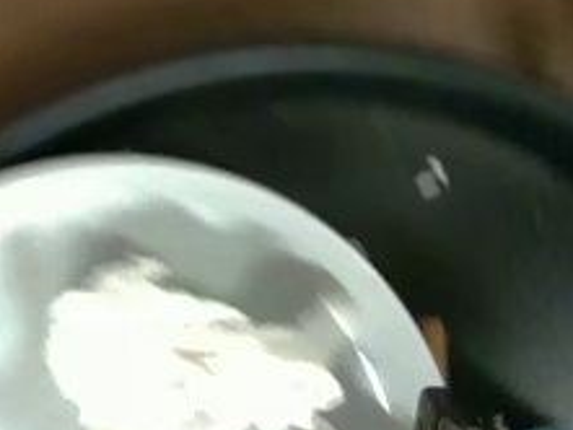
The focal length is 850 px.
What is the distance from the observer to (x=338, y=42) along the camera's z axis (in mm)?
236

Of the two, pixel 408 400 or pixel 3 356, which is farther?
pixel 408 400

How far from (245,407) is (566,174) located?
0.409 ft

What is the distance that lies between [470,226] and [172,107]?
102mm

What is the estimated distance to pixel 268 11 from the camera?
0.827 feet

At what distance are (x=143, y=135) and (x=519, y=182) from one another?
0.394 ft

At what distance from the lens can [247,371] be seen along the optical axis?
0.239 meters

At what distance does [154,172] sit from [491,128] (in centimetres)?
11.0

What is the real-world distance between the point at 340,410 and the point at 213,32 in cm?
11.5

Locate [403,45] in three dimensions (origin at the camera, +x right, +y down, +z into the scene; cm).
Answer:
(3.2, -4.9, 24.4)

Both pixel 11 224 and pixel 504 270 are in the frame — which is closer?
pixel 11 224

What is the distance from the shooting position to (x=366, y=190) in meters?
0.257

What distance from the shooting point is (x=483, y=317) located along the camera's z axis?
0.270m

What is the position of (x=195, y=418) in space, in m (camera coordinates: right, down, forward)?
(-0.026, 0.055, 0.235)

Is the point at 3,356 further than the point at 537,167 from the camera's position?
No

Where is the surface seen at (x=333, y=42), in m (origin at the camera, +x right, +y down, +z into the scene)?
(0.012, -0.048, 0.235)

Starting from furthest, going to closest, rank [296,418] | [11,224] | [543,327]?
[543,327] → [296,418] → [11,224]

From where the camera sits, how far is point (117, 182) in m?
0.212

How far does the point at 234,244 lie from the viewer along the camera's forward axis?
0.771 ft

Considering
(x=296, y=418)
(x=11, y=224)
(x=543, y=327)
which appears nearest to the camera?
(x=11, y=224)

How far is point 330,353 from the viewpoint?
246 millimetres

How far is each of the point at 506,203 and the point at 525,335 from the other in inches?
1.61

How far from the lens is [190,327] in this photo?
0.768 feet
